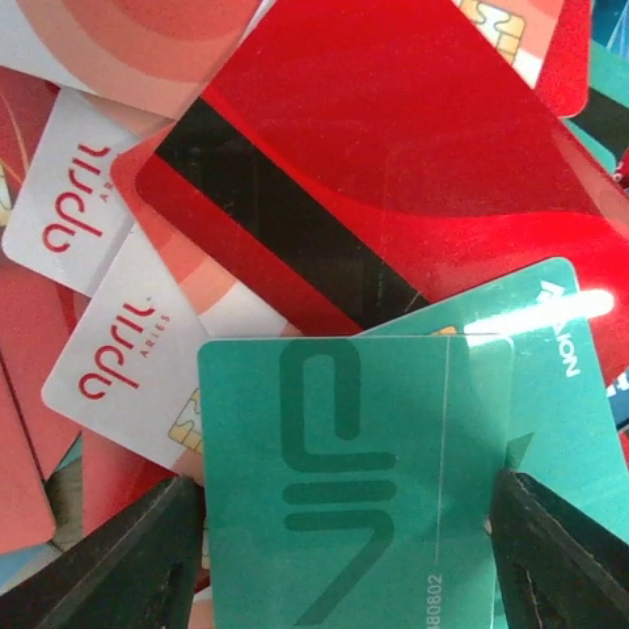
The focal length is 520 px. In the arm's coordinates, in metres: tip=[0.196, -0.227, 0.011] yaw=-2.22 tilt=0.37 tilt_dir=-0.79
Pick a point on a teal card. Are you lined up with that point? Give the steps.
Teal card: pixel (354, 451)
Where the gripper would land: (346, 506)
Error right in the image ~ 0.002 m
Error up in the image ~ 0.013 m
Image right, in the arm's axes = (cos(yaw), sin(yaw)) = (cos(-2.22), sin(-2.22)) = (-0.605, -0.797)
Image up, in the arm's axes = (-sin(yaw), cos(yaw)) = (0.797, -0.605)
Move = error right * image right + error up * image up = 0.002 * (-0.605, -0.797) + 0.013 * (0.797, -0.605) = (0.009, -0.009) m
New position = tip + move = (0.196, -0.227) + (0.009, -0.009) = (0.205, -0.236) m
Length of the move = sqrt(0.009**2 + (-0.009)**2) = 0.013 m
Lined up (within 0.02 m)? 0.013 < 0.02, so yes
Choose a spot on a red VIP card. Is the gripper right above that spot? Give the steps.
Red VIP card: pixel (371, 184)
Where the gripper would land: (346, 506)
Error right in the image ~ 0.005 m
Error up in the image ~ 0.056 m
Image right, in the arm's axes = (cos(yaw), sin(yaw)) = (cos(-2.22), sin(-2.22)) = (-0.605, -0.797)
Image up, in the arm's axes = (-sin(yaw), cos(yaw)) = (0.797, -0.605)
Move = error right * image right + error up * image up = 0.005 * (-0.605, -0.797) + 0.056 * (0.797, -0.605) = (0.042, -0.038) m
New position = tip + move = (0.196, -0.227) + (0.042, -0.038) = (0.238, -0.265) m
Length of the move = sqrt(0.042**2 + (-0.038)**2) = 0.057 m
Lined up (within 0.02 m)? 0.057 >= 0.02, so no
